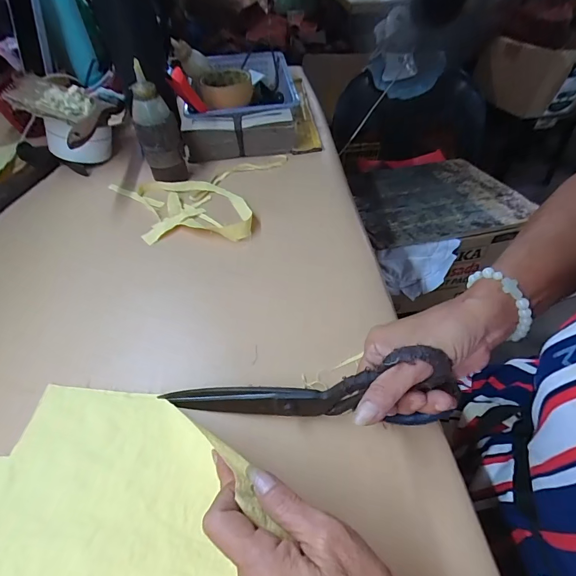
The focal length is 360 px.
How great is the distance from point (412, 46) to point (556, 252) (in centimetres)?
69.4

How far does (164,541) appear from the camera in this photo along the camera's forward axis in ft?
0.797

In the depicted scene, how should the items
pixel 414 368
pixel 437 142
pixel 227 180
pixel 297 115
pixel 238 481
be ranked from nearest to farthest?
pixel 238 481
pixel 414 368
pixel 227 180
pixel 297 115
pixel 437 142

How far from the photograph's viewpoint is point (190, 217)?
0.457 m

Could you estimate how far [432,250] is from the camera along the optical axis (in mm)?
655

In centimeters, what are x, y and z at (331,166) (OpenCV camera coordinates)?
(6.6, -18.4, 54.6)

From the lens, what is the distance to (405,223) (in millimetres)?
675

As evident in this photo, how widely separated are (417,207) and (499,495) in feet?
1.736

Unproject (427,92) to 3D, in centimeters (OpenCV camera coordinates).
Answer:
(33.2, -46.7, 86.0)

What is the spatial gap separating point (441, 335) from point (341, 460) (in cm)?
11.8

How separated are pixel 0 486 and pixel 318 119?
629 mm

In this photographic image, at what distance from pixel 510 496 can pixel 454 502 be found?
0.086 meters

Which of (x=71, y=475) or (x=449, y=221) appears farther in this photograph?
(x=449, y=221)

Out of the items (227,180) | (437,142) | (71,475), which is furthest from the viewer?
(437,142)

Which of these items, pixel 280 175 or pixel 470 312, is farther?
pixel 280 175

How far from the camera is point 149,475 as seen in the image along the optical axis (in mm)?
272

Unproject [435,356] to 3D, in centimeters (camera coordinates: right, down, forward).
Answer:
(9.4, 4.4, 23.1)

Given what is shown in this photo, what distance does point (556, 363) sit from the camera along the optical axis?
0.203m

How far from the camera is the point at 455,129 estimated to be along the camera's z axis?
43.30 inches

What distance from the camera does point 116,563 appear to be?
23.7 cm

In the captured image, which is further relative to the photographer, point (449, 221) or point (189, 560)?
point (449, 221)

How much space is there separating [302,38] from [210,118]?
1.276 metres

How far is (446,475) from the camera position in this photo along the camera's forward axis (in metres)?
0.262
